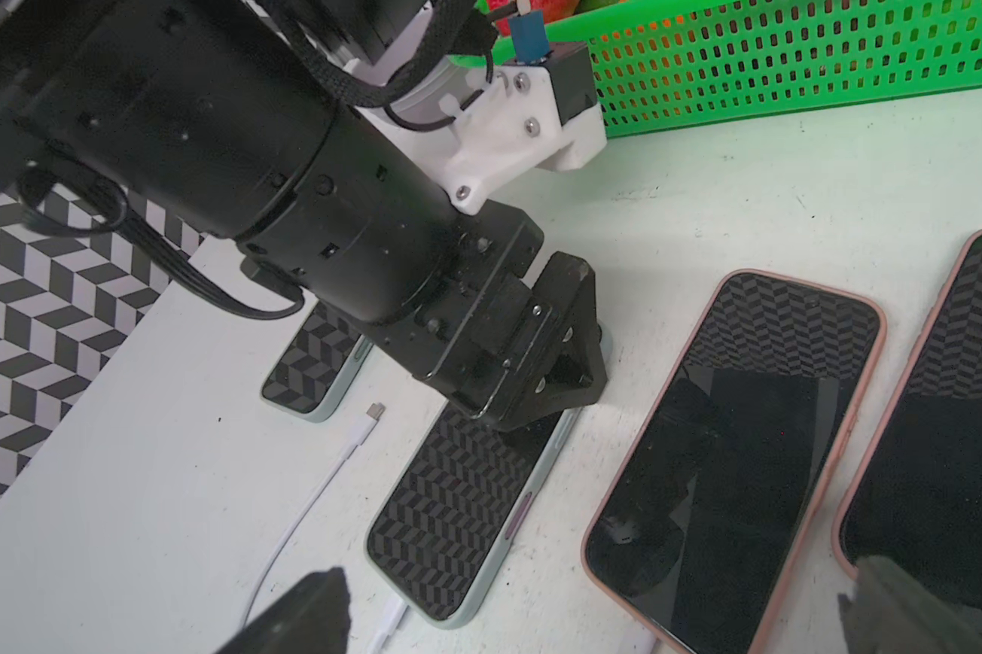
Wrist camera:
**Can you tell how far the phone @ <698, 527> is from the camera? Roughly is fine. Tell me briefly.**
Roughly 183 mm.

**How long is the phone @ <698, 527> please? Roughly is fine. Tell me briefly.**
Probably 144 mm.

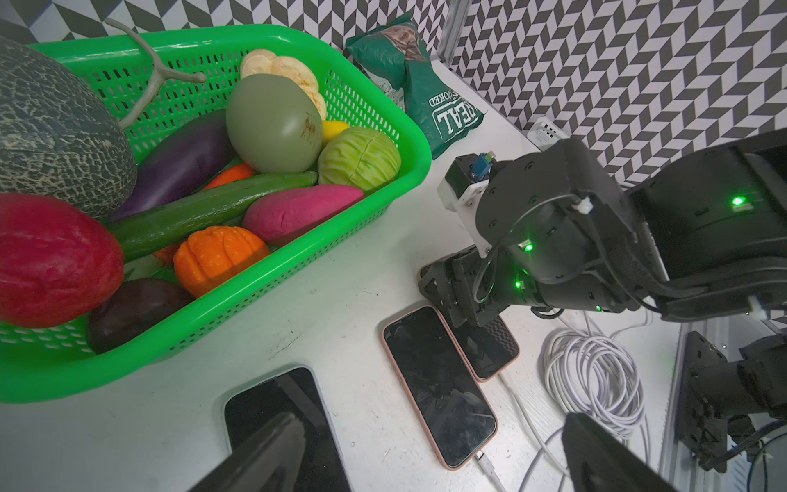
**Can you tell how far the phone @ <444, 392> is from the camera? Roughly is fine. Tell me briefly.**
Roughly 286 mm.

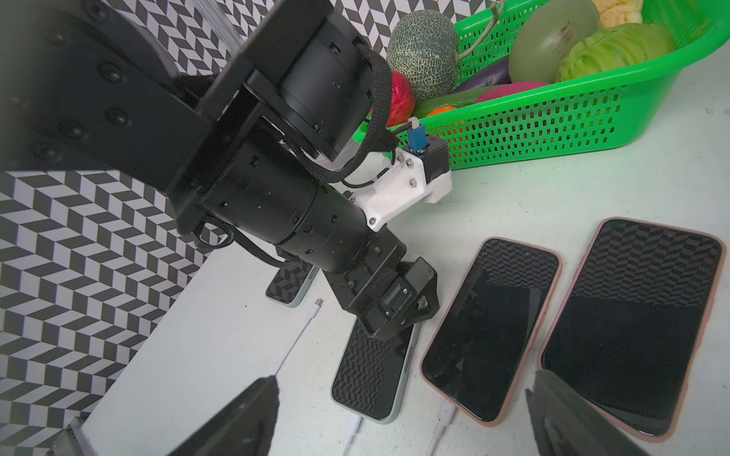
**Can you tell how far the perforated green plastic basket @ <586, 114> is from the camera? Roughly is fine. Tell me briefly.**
Roughly 241 mm.

